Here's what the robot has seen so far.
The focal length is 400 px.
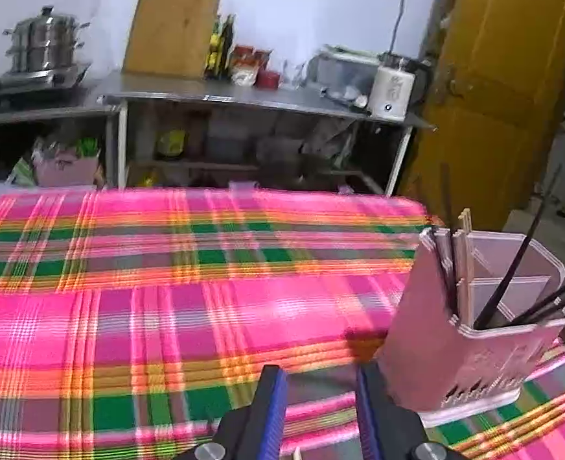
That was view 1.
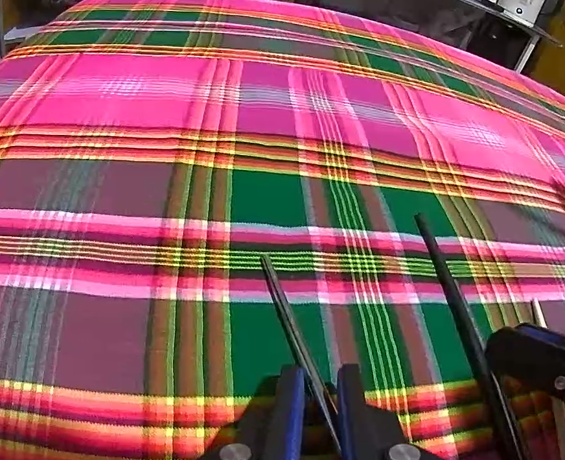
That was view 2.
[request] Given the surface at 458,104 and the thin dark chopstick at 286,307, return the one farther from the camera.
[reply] The surface at 458,104
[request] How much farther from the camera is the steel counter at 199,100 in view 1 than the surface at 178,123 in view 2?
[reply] 953 millimetres
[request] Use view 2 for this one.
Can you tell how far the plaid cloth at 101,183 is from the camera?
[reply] 174 millimetres
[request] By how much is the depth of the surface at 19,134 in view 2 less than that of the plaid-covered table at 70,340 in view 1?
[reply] 132 millimetres
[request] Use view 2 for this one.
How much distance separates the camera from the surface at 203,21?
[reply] 352 millimetres
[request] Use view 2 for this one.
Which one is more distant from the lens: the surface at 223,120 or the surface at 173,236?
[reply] The surface at 223,120
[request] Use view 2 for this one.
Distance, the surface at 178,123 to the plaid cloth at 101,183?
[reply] 62 millimetres
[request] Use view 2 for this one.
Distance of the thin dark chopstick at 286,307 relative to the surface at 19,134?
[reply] 181 millimetres
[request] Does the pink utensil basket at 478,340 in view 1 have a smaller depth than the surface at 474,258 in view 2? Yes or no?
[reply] No
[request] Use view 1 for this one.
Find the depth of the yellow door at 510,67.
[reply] 1485 millimetres
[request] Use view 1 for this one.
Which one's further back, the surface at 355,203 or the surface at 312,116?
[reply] The surface at 312,116
